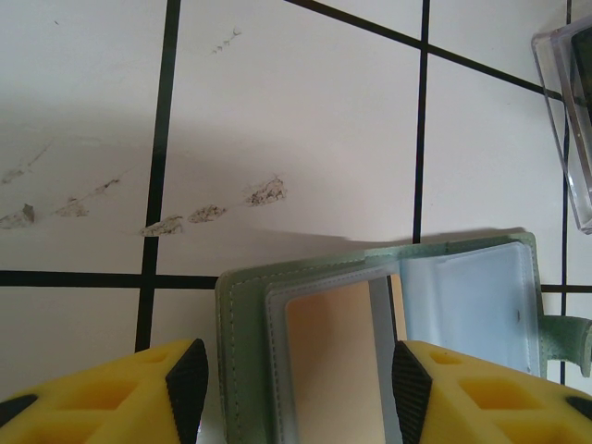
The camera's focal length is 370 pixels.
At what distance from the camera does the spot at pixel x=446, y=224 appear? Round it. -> ~15 centimeters
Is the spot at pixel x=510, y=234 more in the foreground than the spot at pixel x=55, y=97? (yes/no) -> no
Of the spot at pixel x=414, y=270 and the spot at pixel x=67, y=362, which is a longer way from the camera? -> the spot at pixel x=414, y=270
